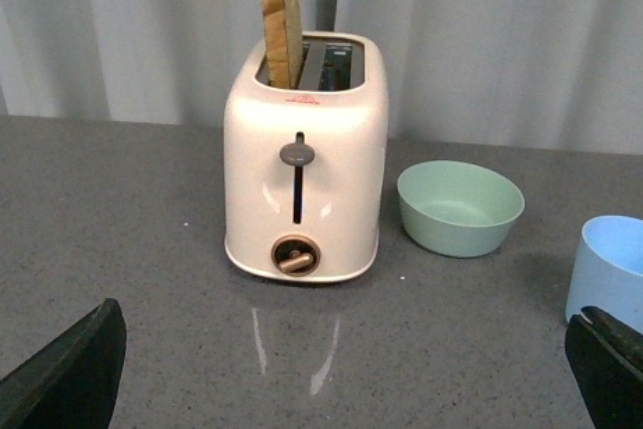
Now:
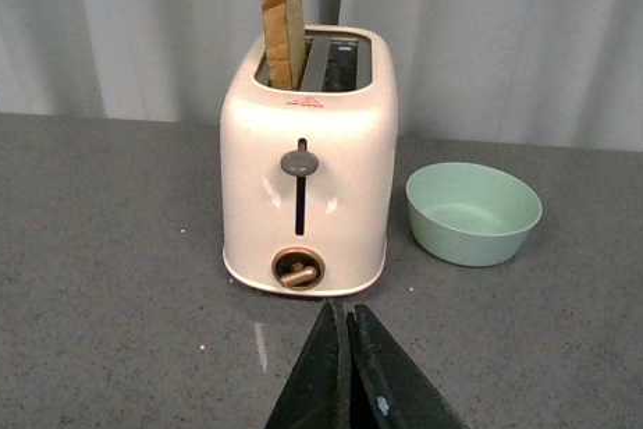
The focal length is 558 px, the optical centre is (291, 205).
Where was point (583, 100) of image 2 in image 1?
[567, 104]
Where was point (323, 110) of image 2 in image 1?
[319, 107]
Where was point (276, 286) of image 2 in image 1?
[275, 272]
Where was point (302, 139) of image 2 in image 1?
[300, 133]
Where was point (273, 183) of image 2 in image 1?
[273, 174]
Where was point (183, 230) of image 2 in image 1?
[186, 223]
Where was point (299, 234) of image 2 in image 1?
[297, 222]
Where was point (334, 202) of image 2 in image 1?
[329, 192]
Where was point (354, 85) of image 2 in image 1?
[348, 85]
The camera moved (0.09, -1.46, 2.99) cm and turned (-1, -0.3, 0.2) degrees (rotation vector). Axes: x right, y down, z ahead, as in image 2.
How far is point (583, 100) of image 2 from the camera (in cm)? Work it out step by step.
Match in image 1: (567, 104)
Lens distortion: small
With the camera's turn undone = (567, 104) rotated by (1, 0.3, -0.2) degrees = (571, 93)
Disparity in x = 571 - 583 = -12 px
Pixels from centre = 571 - 291 = 280 px
Depth = (focal length · move right - pixels from centre · move ahead) / disparity = (558 · 0.09 - 280 · 2.99) / (-12) = (50.22 - 837.2) / (-12) = -786.98 / (-12) = 65.6 cm
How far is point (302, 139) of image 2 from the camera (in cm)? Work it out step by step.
Match in image 1: (300, 133)
Lens distortion: small
With the camera's turn undone = (300, 133) rotated by (1, 0.3, -0.2) degrees = (303, 123)
Disparity in y = 123 - 139 = -16 px
Pixels from centre = 123 - 205 = -82 px
Depth = (focal length · move down - pixels from centre · move ahead) / disparity = (558 · (-1.46) - (-82) · 2.99) / (-16) = (-814.68 - (-245.18)) / (-16) = -569.5 / (-16) = 35.6 cm
